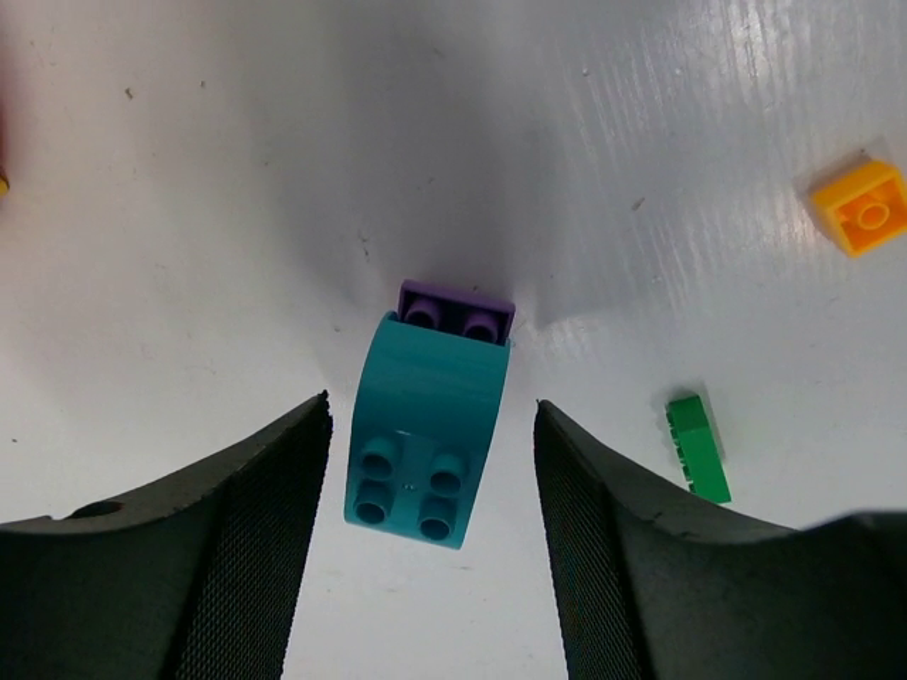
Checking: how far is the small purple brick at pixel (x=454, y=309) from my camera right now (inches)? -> Approx. 6.4 inches.
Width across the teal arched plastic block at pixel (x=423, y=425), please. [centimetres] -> Approx. 3.2 centimetres.
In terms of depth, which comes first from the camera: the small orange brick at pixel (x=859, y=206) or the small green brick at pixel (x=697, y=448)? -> The small orange brick.
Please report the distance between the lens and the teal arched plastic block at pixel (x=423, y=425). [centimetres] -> Approx. 12.7 centimetres.
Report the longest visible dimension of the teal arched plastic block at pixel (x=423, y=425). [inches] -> Approx. 2.0 inches.
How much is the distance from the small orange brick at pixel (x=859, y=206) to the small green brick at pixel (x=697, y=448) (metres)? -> Approx. 0.079 metres.
